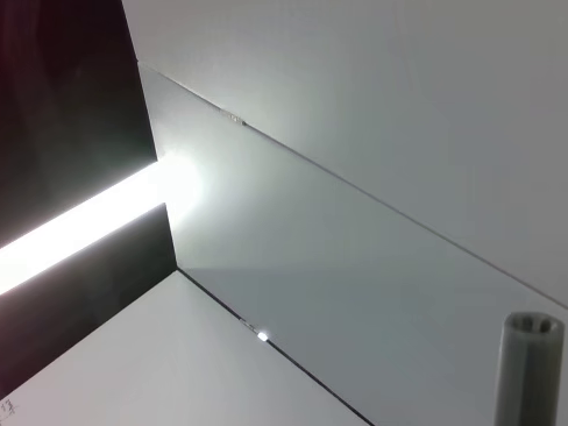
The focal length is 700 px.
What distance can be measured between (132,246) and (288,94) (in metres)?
3.179

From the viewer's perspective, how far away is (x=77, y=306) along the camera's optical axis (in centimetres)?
374.6

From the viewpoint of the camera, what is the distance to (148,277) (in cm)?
404.6

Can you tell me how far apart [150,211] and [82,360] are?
8.703 feet

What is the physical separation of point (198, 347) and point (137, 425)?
0.153 m

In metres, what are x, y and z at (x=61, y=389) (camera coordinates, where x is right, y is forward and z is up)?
(-0.351, 1.135, -0.279)

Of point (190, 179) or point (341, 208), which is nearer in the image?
point (341, 208)

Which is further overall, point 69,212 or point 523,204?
point 69,212

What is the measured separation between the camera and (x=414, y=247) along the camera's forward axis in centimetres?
73.9

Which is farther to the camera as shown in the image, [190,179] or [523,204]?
[190,179]

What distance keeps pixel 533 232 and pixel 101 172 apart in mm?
3184

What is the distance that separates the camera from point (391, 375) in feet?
2.951

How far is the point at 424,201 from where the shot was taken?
2.274 ft

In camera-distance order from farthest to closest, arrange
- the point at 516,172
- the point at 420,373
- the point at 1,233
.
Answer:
1. the point at 1,233
2. the point at 420,373
3. the point at 516,172

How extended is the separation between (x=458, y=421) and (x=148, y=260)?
3291mm

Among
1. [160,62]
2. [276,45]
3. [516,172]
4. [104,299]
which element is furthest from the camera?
[104,299]

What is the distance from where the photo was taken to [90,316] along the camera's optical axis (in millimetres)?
3840

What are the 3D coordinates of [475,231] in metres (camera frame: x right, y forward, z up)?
(0.180, 0.658, -0.017)

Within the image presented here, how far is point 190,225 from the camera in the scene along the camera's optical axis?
114.6 centimetres

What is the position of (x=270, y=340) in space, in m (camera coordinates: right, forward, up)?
(-0.021, 1.124, -0.204)

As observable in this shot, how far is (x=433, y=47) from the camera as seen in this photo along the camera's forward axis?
0.591 m

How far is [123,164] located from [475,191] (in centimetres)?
319.0

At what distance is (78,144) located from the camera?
11.148 ft
